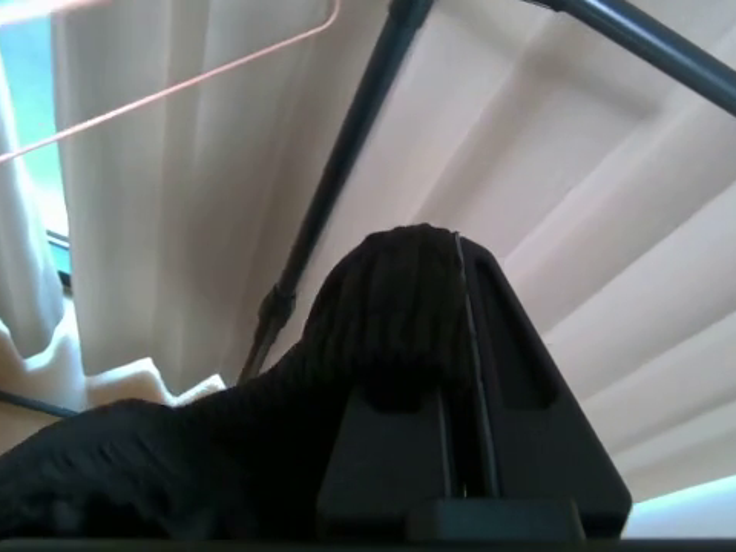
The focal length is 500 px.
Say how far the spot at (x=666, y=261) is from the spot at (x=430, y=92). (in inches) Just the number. 16.5
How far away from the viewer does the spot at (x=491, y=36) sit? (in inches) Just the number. 18.4
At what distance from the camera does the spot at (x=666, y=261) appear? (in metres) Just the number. 0.672
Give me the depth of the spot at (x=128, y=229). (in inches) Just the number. 32.3
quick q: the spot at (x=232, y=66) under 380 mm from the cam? No
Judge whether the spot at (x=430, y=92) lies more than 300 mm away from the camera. Yes
